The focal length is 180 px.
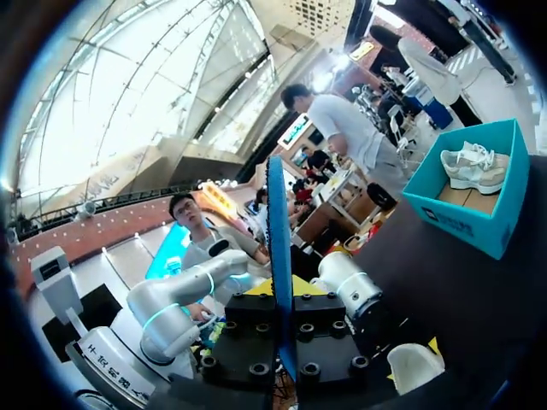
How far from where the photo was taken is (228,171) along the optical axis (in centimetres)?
710.8

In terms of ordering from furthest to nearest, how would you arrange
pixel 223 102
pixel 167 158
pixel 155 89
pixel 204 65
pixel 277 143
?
pixel 277 143, pixel 223 102, pixel 167 158, pixel 204 65, pixel 155 89

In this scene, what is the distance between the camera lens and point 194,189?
18.044ft

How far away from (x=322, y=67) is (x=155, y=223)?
6.690 metres

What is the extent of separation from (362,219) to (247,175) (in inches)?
230.45

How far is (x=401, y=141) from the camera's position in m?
2.066

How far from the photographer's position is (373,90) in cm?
385.3

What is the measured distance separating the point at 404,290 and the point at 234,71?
6.195 meters

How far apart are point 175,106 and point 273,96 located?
3537 millimetres

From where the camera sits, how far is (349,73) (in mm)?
4346

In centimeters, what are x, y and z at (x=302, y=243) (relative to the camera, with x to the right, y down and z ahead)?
(25.5, 49.5, 267.4)

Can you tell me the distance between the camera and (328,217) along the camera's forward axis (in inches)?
102.42

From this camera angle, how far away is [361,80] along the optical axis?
14.002ft

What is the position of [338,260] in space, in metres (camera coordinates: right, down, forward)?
(0.136, 0.131, 0.445)

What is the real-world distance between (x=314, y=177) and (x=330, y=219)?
7.154 ft

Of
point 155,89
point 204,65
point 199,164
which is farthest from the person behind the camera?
point 199,164

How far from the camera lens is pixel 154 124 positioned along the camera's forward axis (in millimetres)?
3203

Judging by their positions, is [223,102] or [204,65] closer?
[204,65]

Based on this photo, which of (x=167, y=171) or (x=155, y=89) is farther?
(x=167, y=171)

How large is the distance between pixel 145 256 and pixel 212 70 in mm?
4783

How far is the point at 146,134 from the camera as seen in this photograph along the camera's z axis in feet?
10.356

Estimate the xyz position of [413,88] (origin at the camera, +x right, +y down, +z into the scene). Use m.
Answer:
(1.858, -1.780, 1.669)

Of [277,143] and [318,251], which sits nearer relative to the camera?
[318,251]
